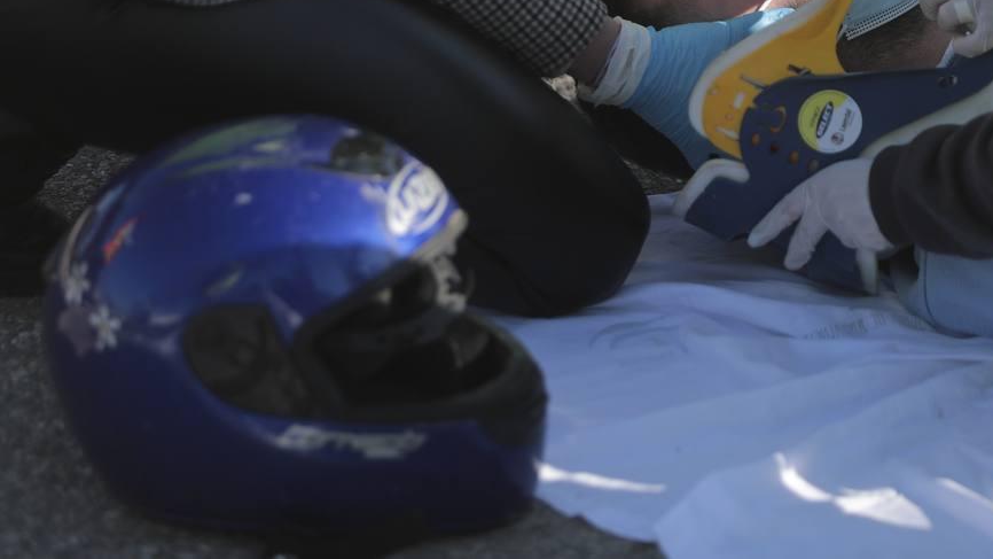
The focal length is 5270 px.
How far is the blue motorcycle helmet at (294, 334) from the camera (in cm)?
323.8
